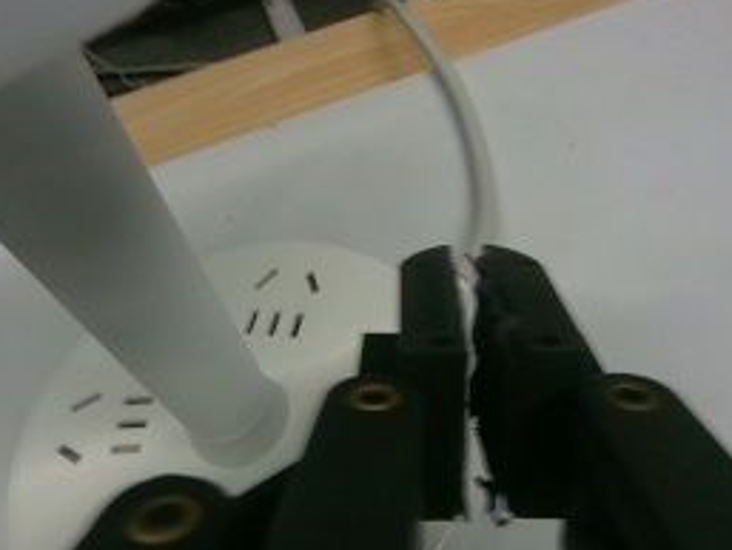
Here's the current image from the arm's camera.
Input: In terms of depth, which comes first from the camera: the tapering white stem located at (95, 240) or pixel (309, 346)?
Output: tapering white stem located at (95, 240)
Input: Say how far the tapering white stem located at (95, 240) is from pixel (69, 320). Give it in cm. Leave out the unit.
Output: 14.7
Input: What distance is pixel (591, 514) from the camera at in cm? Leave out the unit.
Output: 6.7
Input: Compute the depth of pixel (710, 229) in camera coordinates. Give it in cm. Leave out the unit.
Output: 19.7
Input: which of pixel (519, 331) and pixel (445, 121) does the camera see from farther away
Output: pixel (445, 121)
